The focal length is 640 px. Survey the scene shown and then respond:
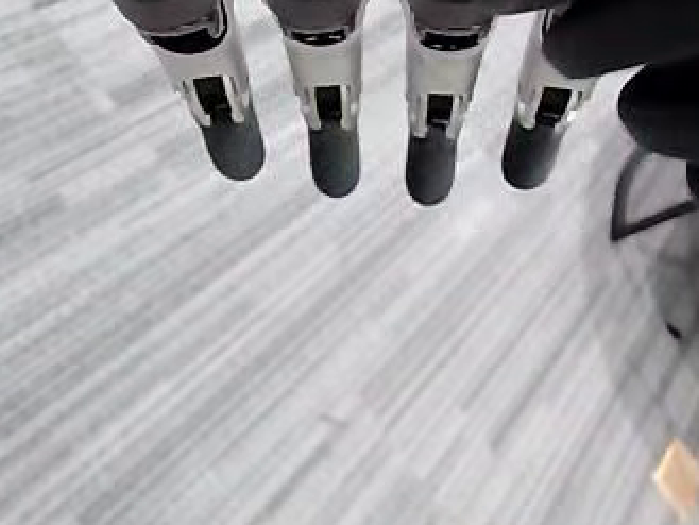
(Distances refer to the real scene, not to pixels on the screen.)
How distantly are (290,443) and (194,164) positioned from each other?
0.295 meters

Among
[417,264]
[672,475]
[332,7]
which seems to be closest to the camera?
[332,7]

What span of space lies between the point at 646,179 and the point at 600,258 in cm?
24.4

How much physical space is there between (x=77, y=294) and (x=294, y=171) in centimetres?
27.0

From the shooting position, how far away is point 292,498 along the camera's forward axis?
596 mm

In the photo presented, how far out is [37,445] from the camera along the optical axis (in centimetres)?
51.6

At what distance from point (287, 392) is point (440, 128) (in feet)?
1.673

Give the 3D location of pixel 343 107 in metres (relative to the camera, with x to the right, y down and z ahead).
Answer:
(-0.001, -0.036, 0.161)

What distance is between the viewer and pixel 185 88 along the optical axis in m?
0.142

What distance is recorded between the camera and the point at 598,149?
42.54 inches

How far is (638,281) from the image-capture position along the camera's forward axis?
1028 millimetres

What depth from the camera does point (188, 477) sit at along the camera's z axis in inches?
22.02

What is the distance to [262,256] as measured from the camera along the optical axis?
679 millimetres

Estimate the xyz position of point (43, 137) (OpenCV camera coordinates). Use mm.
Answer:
(-270, -107, 616)

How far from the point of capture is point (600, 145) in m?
1.090

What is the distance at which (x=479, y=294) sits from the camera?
2.706 ft

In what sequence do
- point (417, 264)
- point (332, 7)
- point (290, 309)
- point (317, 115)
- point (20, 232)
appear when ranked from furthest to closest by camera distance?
point (417, 264) → point (290, 309) → point (20, 232) → point (317, 115) → point (332, 7)

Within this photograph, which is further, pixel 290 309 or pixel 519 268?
pixel 519 268

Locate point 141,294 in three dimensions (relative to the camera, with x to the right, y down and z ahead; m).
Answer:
(-0.188, 0.031, 0.603)

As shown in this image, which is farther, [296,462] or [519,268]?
[519,268]

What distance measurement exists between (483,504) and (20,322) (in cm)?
50.8

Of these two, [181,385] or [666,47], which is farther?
[181,385]

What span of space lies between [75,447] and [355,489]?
0.265 meters
